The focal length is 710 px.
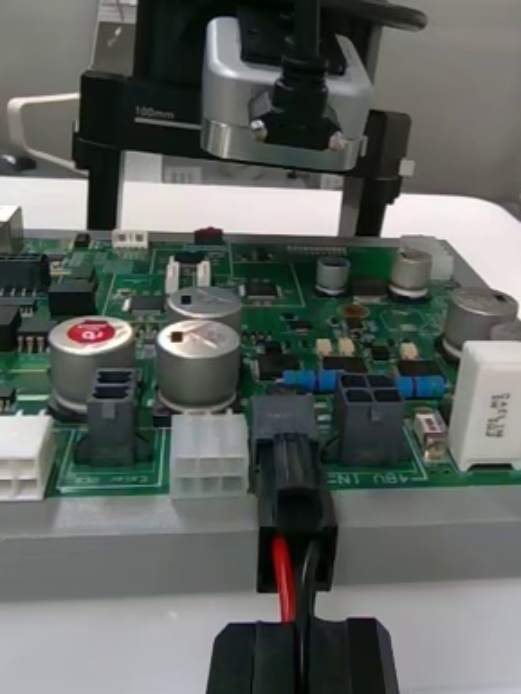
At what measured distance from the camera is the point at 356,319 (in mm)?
207

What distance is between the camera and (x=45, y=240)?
25.6 centimetres

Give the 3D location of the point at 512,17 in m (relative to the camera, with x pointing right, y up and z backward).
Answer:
(0.646, 0.849, -1.731)

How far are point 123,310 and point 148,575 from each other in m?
0.094

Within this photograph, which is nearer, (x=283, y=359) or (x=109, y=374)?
(x=109, y=374)

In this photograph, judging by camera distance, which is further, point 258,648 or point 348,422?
point 348,422

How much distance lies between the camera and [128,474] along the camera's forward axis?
144 mm

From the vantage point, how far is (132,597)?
0.135 meters

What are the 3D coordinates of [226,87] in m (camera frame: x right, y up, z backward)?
(-0.008, 0.061, -0.165)

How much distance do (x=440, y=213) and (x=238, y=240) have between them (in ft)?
2.106

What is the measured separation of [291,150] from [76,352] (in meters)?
0.068

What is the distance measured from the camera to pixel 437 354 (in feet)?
0.629

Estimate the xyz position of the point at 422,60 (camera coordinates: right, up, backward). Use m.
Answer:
(0.413, 0.734, -1.749)

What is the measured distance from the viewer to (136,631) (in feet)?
0.462

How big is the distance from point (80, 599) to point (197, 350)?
0.183 feet

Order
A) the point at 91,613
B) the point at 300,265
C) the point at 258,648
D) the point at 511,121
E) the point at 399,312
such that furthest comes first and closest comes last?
1. the point at 511,121
2. the point at 300,265
3. the point at 399,312
4. the point at 91,613
5. the point at 258,648

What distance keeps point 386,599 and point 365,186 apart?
174 millimetres

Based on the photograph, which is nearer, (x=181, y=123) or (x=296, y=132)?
(x=296, y=132)

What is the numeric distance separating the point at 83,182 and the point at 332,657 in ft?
2.694

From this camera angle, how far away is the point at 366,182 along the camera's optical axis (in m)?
0.269

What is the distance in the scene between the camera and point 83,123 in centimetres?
24.4

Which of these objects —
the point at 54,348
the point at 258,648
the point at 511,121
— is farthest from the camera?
the point at 511,121

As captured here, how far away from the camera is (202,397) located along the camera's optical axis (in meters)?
0.162
